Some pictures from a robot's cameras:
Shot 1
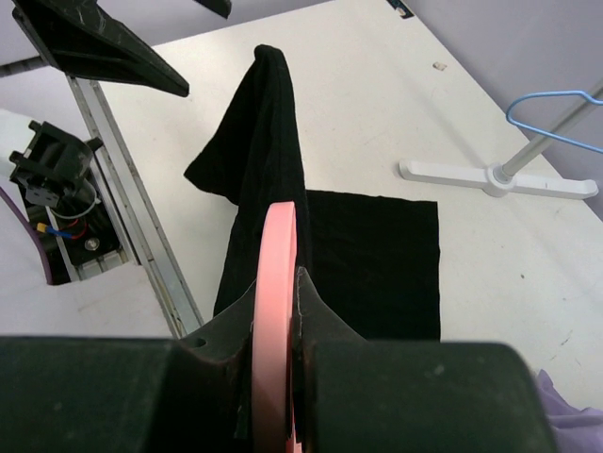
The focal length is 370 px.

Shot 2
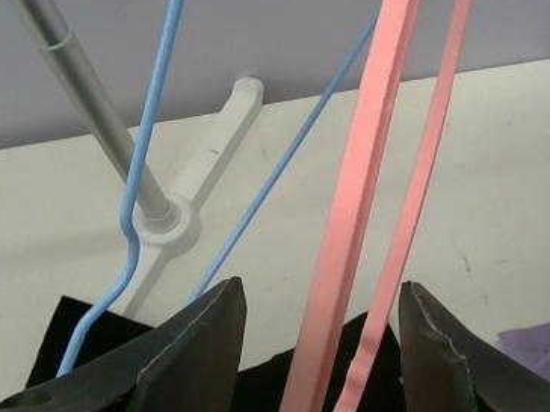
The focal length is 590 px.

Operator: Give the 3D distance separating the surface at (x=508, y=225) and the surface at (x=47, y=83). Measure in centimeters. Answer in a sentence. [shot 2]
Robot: The actual distance between the surface at (x=508, y=225) and the surface at (x=47, y=83) is close to 48.4 centimeters.
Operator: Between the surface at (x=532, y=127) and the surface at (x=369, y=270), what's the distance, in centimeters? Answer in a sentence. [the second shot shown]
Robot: The straight-line distance between the surface at (x=532, y=127) and the surface at (x=369, y=270) is 23.7 centimeters.
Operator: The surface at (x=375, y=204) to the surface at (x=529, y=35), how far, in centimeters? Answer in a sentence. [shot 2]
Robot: The direct distance between the surface at (x=375, y=204) and the surface at (x=529, y=35) works out to 25.9 centimeters.
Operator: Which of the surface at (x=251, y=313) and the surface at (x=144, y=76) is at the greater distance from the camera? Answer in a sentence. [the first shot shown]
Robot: When the surface at (x=251, y=313) and the surface at (x=144, y=76) are compared by camera distance, the farther is the surface at (x=144, y=76).
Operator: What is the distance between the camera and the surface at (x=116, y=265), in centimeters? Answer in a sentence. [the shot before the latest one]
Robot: The distance from the camera to the surface at (x=116, y=265) is 53.2 centimeters.
